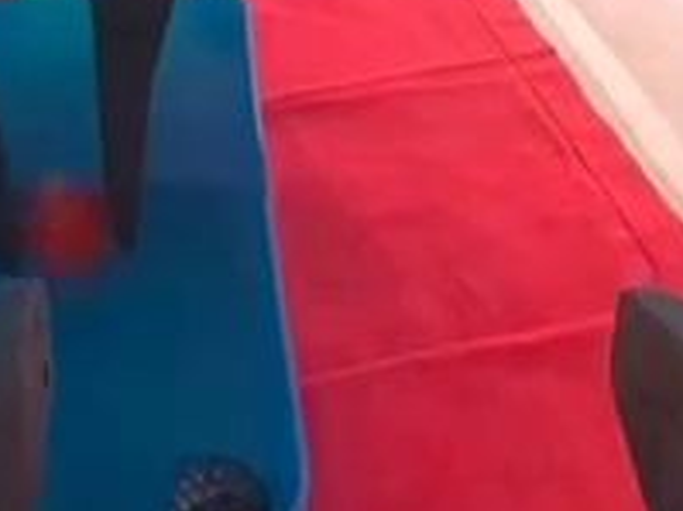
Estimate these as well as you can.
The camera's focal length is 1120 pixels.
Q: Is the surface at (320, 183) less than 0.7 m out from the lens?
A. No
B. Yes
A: B.
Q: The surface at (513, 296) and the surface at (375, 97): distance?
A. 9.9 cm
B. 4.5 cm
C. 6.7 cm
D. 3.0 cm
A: A.
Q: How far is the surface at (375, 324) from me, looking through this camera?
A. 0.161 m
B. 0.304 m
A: B.
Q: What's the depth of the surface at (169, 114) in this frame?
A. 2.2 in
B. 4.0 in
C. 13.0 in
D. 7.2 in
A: C.
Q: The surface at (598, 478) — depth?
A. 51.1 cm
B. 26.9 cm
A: B.
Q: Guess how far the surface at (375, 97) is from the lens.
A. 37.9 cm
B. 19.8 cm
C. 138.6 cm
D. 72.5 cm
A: A.
